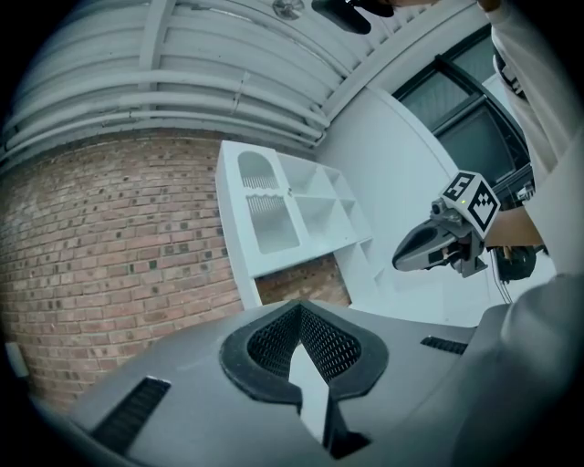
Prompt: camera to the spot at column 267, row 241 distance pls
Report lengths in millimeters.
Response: That's 567 millimeters.

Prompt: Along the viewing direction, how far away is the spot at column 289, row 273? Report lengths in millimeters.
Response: That's 871 millimeters.

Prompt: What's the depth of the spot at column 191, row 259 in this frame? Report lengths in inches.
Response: It's 23.4 inches away.

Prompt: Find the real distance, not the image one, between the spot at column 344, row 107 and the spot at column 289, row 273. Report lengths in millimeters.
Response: It comes to 2006 millimeters.

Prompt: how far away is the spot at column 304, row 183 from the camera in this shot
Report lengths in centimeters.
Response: 116.3 centimeters.

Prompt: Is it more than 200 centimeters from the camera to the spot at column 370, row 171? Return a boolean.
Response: false

